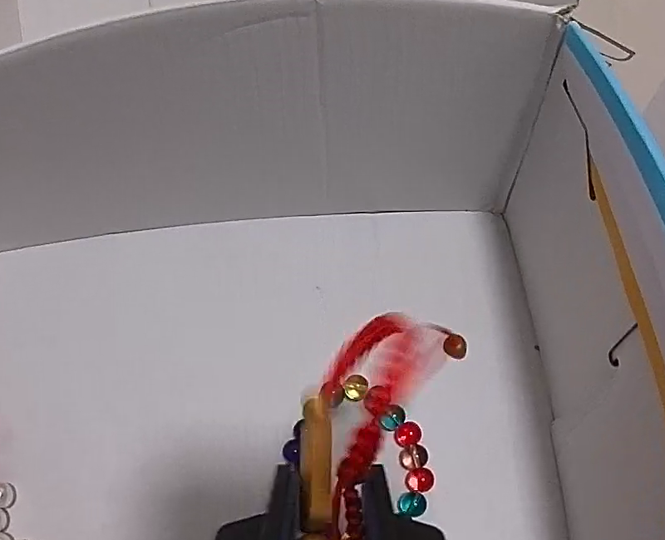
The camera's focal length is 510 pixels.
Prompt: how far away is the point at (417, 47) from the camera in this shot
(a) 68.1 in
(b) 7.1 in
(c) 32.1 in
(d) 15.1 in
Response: (b)

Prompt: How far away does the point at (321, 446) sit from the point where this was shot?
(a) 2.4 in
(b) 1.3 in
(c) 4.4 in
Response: (c)

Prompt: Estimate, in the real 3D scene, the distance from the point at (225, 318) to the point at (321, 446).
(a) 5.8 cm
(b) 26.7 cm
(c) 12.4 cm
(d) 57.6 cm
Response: (c)

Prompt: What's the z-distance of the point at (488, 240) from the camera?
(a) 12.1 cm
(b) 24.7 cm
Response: (b)

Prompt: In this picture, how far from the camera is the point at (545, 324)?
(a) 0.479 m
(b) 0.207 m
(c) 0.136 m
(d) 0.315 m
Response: (b)

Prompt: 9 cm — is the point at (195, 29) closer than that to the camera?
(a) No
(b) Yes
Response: (a)

